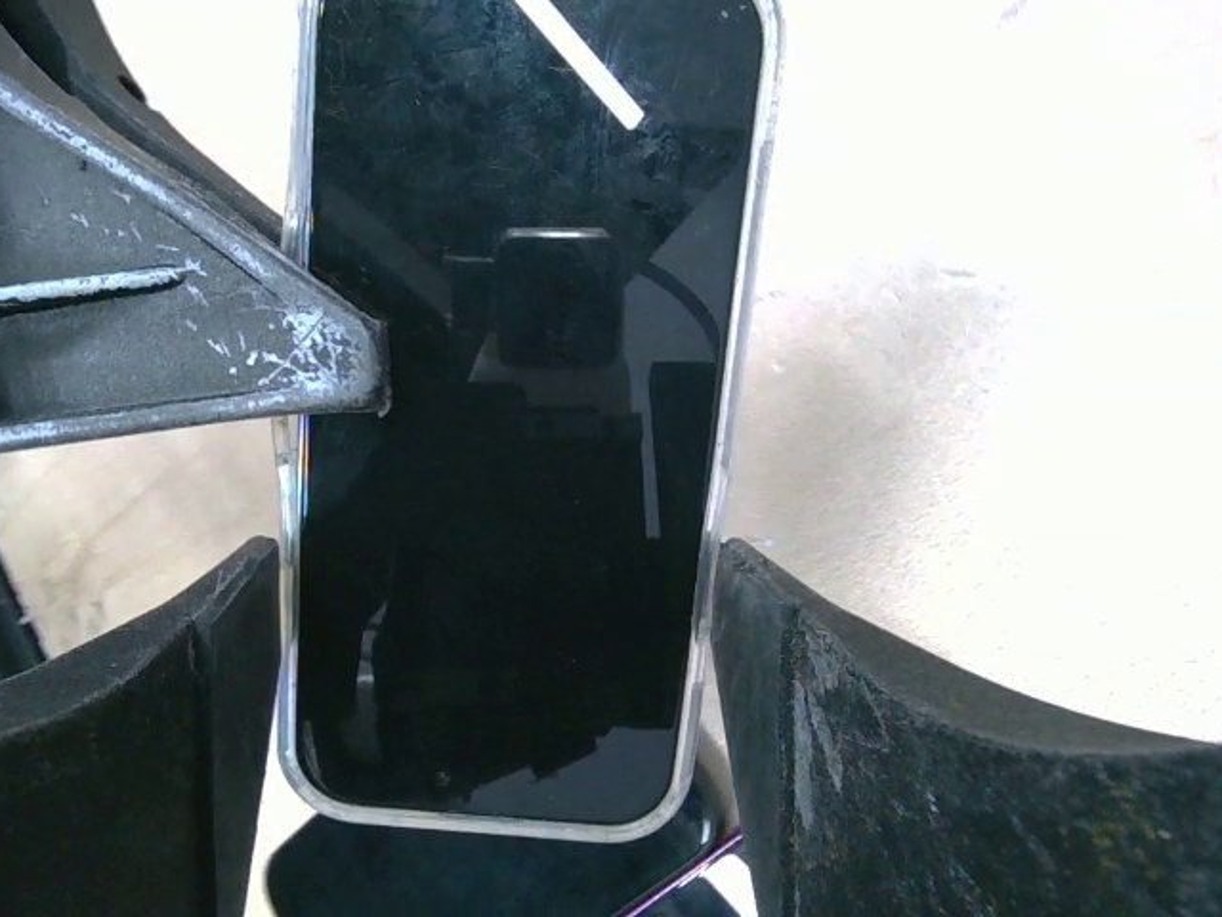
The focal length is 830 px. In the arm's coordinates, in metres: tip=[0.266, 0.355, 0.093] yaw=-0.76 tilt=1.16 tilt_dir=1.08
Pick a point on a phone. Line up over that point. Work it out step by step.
Phone: pixel (533, 132)
Where the gripper would land: (503, 556)
Gap right in the image ~ 0.021 m
Gap up in the image ~ 0.064 m
Image right, in the arm's axes = (cos(yaw), sin(yaw)) = (cos(-0.76), sin(-0.76)) = (0.725, -0.689)
Image up, in the arm's axes = (-sin(yaw), cos(yaw)) = (0.689, 0.725)
Move = gap right * image right + gap up * image up = 0.021 * (0.725, -0.689) + 0.064 * (0.689, 0.725) = (0.059, 0.032) m
Goal = tip + move = (0.266, 0.355) + (0.059, 0.032) = (0.325, 0.387) m
Length of the move = sqrt(0.059**2 + 0.032**2) = 0.067 m
Lined up to begin with (within 0.02 m)? 0.067 >= 0.02, so no
